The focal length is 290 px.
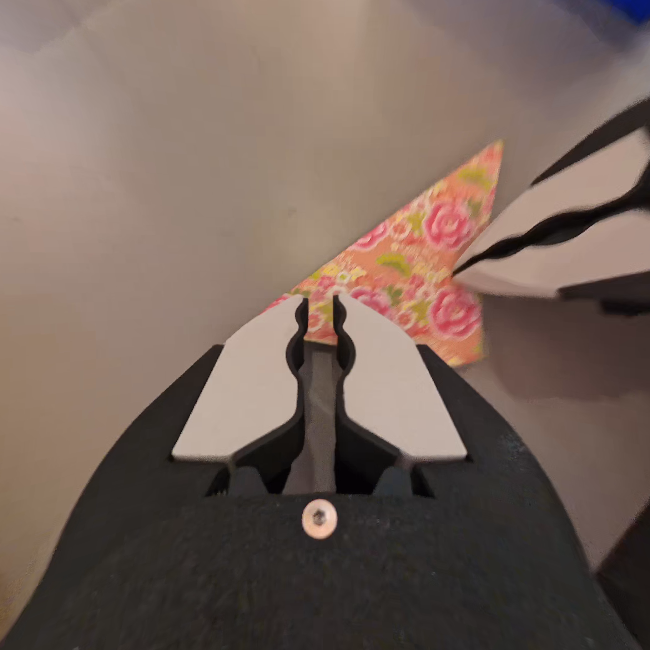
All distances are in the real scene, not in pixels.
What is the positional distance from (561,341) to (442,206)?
0.12 m

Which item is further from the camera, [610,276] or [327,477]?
[327,477]

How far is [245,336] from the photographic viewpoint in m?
0.10

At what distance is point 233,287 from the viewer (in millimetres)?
182

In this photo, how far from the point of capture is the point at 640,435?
0.17 m

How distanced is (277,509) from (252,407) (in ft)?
0.09

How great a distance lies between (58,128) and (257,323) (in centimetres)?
22.7

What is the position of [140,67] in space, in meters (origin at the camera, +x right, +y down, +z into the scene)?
(-0.134, -0.186, 0.204)

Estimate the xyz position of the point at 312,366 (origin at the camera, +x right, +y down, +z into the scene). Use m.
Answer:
(-0.008, 0.025, 0.176)

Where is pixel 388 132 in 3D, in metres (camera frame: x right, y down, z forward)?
(0.045, -0.137, 0.202)

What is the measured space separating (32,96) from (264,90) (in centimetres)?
16.2

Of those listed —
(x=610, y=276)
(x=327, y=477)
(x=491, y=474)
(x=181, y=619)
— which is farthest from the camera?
(x=327, y=477)

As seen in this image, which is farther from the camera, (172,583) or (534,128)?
(534,128)

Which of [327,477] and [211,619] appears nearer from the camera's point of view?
[211,619]

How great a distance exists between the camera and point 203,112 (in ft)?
0.66

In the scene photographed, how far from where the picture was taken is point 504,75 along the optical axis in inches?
8.33

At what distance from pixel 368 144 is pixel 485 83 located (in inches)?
4.06

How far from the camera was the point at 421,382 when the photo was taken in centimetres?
8.1

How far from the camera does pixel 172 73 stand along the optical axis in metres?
0.20

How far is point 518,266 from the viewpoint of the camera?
0.15 meters

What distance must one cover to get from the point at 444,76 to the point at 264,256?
191mm

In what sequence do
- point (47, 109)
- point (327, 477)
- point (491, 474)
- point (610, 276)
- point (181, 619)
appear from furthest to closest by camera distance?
point (47, 109)
point (327, 477)
point (610, 276)
point (491, 474)
point (181, 619)

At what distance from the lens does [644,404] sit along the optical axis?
0.18 m
